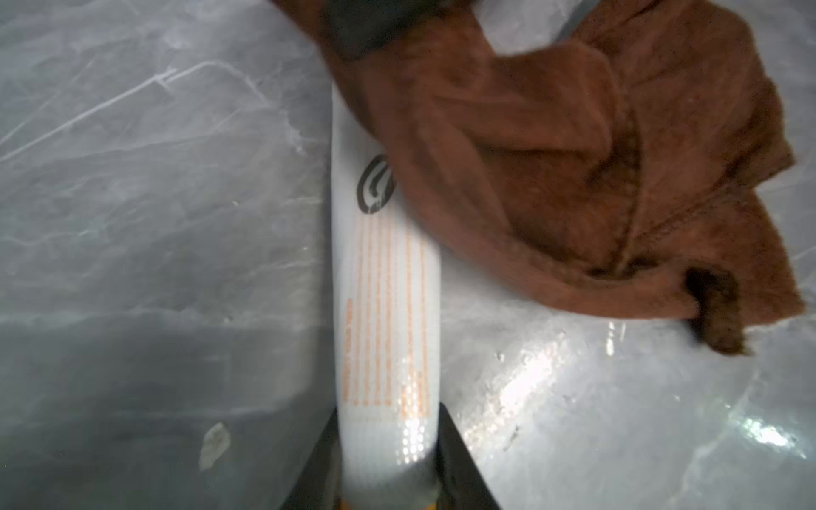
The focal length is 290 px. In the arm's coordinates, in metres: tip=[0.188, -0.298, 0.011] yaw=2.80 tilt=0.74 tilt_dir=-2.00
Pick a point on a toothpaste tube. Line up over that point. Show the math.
Toothpaste tube: at (384, 287)
Where the gripper would land: (397, 416)
Gap right in the image: about -0.006 m
Gap up in the image: about 0.038 m
Image right, in the arm's axes = (cos(yaw), sin(yaw)) = (cos(2.80), sin(2.80)) = (-0.942, 0.335)
Image up, in the arm's axes = (-sin(yaw), cos(yaw)) = (-0.335, -0.942)
Move = gap right * image right + gap up * image up = -0.006 * (-0.942, 0.335) + 0.038 * (-0.335, -0.942) = (-0.007, -0.038) m
New position = tip + move = (0.188, -0.298) + (-0.007, -0.038) = (0.181, -0.336) m
Distance to move = sqrt((-0.007)^2 + (-0.038)^2) = 0.039 m
Already lined up (within 0.02 m)? 0.039 >= 0.02, so no
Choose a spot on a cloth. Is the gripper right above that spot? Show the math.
Cloth: at (552, 154)
Where the gripper would land: (397, 416)
Gap right in the image: about 0.053 m
Gap up in the image: about 0.083 m
Image right, in the arm's axes = (cos(yaw), sin(yaw)) = (cos(2.80), sin(2.80)) = (-0.942, 0.335)
Image up, in the arm's axes = (-sin(yaw), cos(yaw)) = (-0.335, -0.942)
Move = gap right * image right + gap up * image up = 0.053 * (-0.942, 0.335) + 0.083 * (-0.335, -0.942) = (-0.078, -0.060) m
New position = tip + move = (0.188, -0.298) + (-0.078, -0.060) = (0.110, -0.358) m
Distance to move = sqrt((-0.078)^2 + (-0.060)^2) = 0.098 m
Lined up (within 0.02 m)? 0.098 >= 0.02, so no
